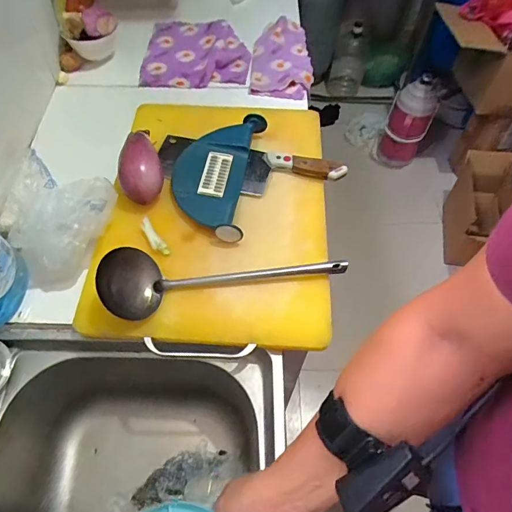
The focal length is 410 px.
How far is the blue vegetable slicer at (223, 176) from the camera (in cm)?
64.6
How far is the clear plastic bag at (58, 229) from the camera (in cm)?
55.6
